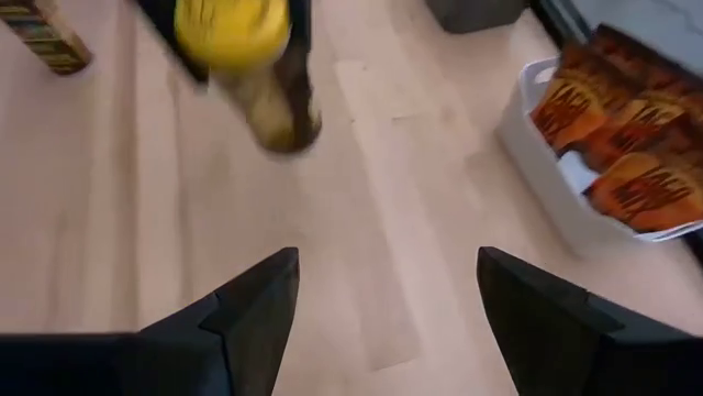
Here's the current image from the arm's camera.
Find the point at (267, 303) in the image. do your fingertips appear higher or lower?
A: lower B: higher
B: higher
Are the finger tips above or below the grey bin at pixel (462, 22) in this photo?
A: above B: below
B: below
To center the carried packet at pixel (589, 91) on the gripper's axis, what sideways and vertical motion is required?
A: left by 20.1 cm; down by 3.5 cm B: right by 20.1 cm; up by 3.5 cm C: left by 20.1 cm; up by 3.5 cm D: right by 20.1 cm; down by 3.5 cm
B: right by 20.1 cm; up by 3.5 cm
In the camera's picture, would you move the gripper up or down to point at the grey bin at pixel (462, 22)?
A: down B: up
B: up
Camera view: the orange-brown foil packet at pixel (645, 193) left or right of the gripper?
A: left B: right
B: right
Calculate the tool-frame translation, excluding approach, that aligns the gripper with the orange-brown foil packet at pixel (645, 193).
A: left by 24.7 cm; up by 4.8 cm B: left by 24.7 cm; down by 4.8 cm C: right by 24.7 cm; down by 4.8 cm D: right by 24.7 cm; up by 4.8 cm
C: right by 24.7 cm; down by 4.8 cm
